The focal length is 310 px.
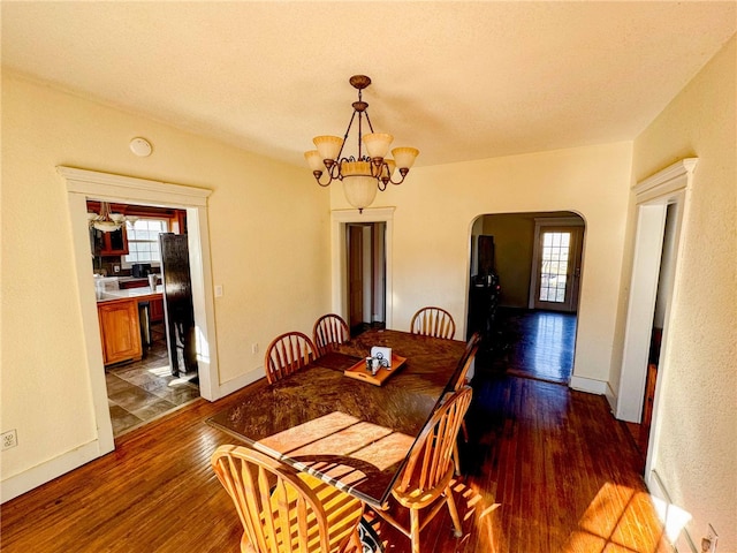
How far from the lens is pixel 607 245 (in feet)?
10.1

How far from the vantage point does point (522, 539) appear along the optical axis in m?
1.67

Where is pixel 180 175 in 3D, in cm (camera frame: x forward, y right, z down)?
(269, -164, -88)

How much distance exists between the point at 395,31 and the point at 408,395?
73.5 inches

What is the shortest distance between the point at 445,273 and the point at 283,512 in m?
3.20

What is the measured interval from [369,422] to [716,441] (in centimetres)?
156

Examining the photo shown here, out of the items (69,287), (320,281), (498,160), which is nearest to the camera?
(69,287)

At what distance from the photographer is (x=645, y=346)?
8.62 ft

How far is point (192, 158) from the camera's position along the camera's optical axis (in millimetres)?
2773

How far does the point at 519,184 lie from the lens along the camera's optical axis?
133 inches

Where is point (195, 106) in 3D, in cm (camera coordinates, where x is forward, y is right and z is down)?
(220, -124, -121)

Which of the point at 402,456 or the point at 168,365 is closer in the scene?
the point at 402,456

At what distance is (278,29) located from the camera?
1.40 metres

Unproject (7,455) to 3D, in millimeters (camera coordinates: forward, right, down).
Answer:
(1882, -2201, 1092)

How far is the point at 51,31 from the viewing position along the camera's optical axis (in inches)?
56.2

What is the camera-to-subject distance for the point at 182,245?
3.44m

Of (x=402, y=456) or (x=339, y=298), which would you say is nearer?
(x=402, y=456)

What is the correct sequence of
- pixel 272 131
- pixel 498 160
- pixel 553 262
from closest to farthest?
pixel 272 131 → pixel 498 160 → pixel 553 262

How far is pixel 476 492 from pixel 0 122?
11.9ft

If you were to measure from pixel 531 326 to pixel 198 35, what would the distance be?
20.7ft

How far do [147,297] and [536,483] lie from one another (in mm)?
4700

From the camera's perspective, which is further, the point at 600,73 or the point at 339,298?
the point at 339,298

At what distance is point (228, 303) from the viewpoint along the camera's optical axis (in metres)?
3.20
